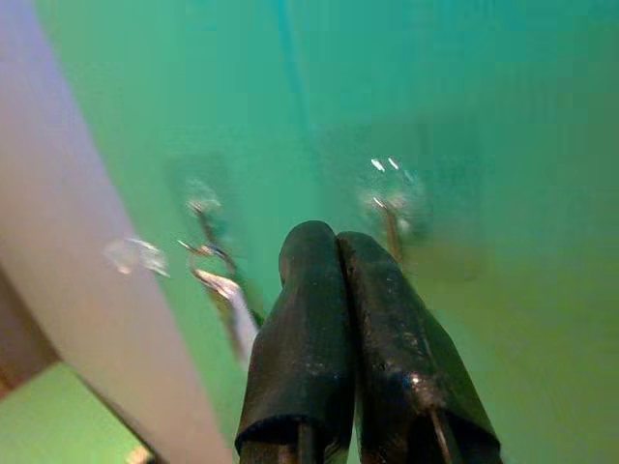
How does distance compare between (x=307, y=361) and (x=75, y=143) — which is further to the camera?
(x=75, y=143)

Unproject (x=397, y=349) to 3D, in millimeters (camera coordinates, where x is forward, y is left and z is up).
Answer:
(60, -14, -19)

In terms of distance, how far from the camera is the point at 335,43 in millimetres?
114

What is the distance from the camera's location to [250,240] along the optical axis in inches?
7.26

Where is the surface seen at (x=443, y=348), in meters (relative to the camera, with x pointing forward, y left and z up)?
(0.063, -0.022, -0.019)

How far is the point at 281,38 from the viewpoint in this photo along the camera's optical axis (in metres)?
0.124

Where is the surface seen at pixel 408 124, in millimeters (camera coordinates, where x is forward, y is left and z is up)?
(112, -28, 29)

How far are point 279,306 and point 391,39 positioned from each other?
0.078 m

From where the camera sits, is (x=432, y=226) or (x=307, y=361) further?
(x=432, y=226)

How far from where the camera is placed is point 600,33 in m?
0.080

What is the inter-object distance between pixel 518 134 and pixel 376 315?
6.3 cm

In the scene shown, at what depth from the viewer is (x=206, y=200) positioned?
19.2cm

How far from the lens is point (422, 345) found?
6.1 cm

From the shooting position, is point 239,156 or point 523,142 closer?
point 523,142

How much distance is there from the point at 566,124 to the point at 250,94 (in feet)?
0.326

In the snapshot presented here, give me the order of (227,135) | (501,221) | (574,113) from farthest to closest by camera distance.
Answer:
(227,135)
(501,221)
(574,113)

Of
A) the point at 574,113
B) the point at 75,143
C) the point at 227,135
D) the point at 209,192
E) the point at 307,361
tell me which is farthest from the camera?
the point at 75,143

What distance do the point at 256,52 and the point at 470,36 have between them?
0.070 meters

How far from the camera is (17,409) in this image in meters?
0.846

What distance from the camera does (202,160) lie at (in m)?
0.179

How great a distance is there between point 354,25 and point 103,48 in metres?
0.142

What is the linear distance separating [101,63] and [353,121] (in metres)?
0.150

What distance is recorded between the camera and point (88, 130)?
0.807ft
